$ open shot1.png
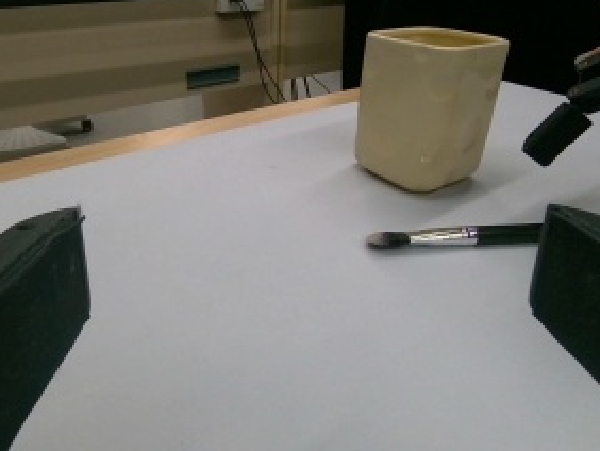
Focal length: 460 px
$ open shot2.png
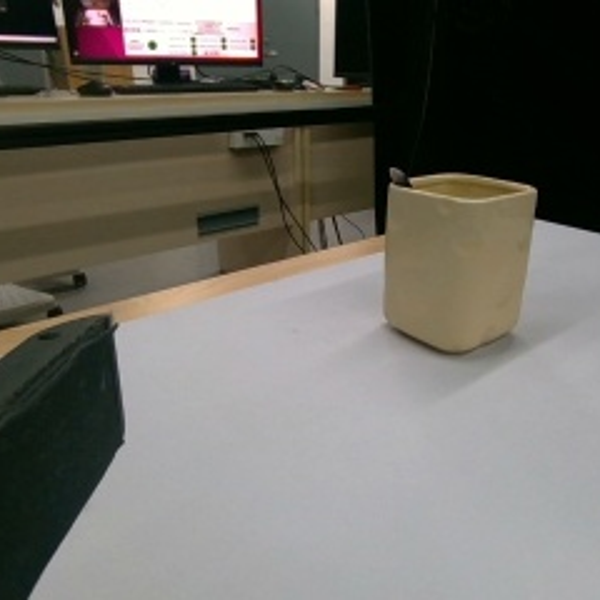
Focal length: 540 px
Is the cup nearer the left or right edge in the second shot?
right
